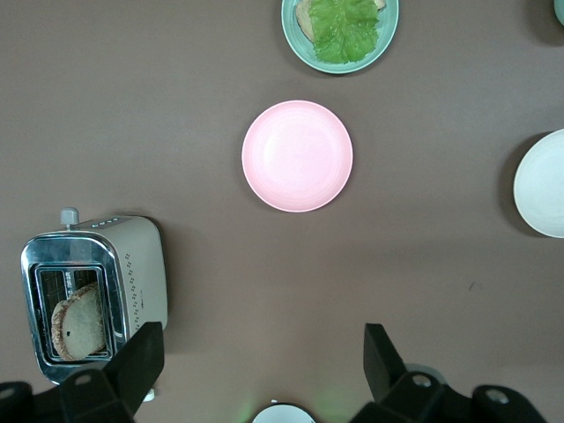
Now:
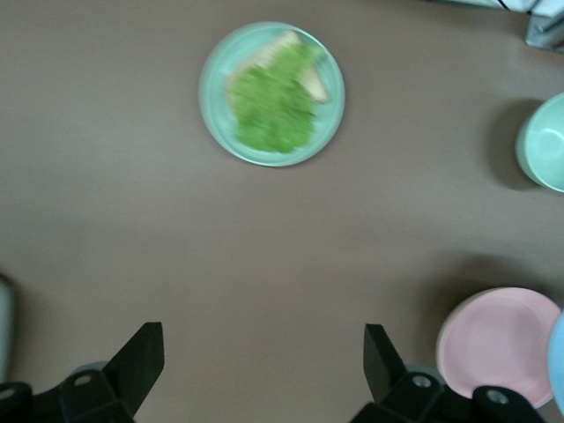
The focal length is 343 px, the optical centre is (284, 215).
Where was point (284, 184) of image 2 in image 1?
[360, 88]
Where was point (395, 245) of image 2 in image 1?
[461, 118]
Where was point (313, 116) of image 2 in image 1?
[377, 22]
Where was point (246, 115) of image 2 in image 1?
[321, 33]
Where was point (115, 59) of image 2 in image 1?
[200, 14]
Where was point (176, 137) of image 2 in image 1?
[263, 69]
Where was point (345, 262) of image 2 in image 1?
[422, 142]
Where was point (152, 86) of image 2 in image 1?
[234, 31]
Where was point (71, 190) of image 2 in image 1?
[186, 134]
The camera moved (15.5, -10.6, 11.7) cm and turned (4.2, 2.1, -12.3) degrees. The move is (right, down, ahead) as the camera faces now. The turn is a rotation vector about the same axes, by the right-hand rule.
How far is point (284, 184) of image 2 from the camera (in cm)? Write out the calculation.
In image 1: (360, 88)
Lens distortion: small
Without the rotation = (360, 88) rotated by (-4.2, -2.1, 12.3) degrees = (367, 134)
Disparity in x = 367 - 284 = 83 px
Pixels from centre = 367 - 284 = 83 px
Depth = (focal length × move right - pixels from centre × move ahead) / disparity = (343 × 15.5 - 83 × 11.7) / 83 = (5316.5 - 971.1) / 83 = 4345.4 / 83 = 52.4 cm
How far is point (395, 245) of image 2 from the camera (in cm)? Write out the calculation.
In image 1: (461, 118)
Lens distortion: small
Without the rotation = (461, 118) rotated by (-4.2, -2.1, 12.3) degrees = (456, 183)
Disparity in y = 183 - 245 = -62 px
Pixels from centre = 183 - 215 = -32 px
Depth = (focal length × move down - pixels from centre × move ahead) / disparity = (343 × (-10.6) - (-32) × 11.7) / (-62) = (-3635.8 - (-374.4)) / (-62) = -3261.4 / (-62) = 52.6 cm
